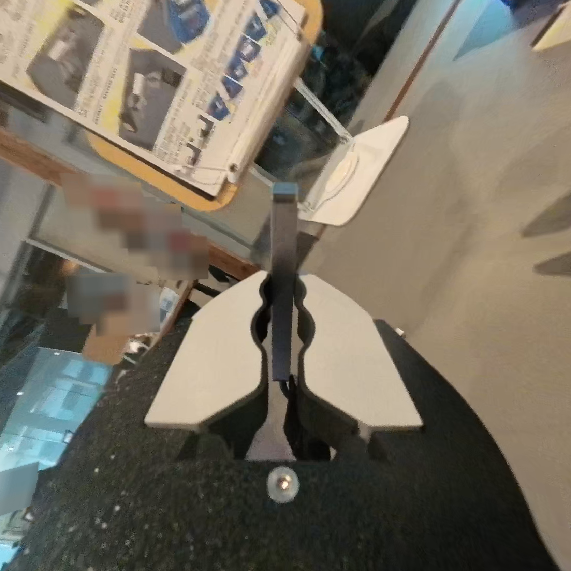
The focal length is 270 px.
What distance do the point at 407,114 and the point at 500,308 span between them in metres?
0.33

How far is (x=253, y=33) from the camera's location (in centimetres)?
38.7

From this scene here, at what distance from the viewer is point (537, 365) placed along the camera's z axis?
14.7 cm

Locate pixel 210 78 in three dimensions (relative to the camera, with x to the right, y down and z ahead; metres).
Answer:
(-0.106, -0.288, 0.391)

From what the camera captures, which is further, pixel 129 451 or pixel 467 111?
pixel 467 111

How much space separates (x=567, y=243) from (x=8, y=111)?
171.92 inches

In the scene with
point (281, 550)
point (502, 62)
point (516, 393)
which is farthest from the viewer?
point (502, 62)

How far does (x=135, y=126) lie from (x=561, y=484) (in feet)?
1.75

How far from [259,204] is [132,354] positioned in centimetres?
267.5

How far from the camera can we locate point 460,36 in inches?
14.30

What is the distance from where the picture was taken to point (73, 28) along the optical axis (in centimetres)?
37.8

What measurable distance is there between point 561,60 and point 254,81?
0.33 metres

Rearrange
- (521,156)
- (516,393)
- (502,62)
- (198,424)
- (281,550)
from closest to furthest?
(281,550)
(198,424)
(516,393)
(521,156)
(502,62)

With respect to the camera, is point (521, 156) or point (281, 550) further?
point (521, 156)

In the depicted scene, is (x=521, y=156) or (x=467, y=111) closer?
(x=521, y=156)

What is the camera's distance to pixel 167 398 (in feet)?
0.22

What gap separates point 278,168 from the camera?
3867 millimetres

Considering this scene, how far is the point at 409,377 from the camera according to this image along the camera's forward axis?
75mm

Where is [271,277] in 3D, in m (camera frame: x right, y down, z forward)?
(-0.007, -0.003, 0.121)

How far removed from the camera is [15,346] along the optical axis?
11.692ft

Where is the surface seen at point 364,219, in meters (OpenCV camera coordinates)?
(0.101, -0.085, 0.361)

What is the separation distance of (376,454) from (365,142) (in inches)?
19.31

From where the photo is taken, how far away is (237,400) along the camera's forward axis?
2.65 inches
